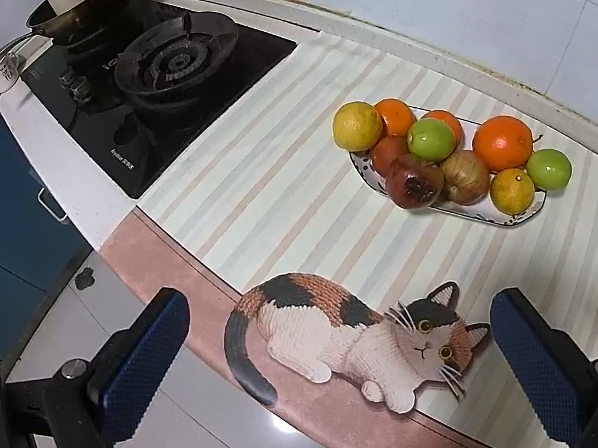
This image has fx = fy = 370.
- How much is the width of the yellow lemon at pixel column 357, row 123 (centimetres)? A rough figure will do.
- It's about 6cm across.
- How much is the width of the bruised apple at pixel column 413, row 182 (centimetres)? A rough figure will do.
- It's about 6cm across.
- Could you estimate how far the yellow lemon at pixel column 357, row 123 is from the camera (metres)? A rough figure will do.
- Somewhere near 0.44m.
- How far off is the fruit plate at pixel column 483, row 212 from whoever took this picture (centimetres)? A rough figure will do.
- Estimated at 45cm.
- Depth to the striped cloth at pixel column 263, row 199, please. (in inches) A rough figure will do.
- Somewhere near 19in.
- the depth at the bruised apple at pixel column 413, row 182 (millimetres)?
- Maybe 390mm.
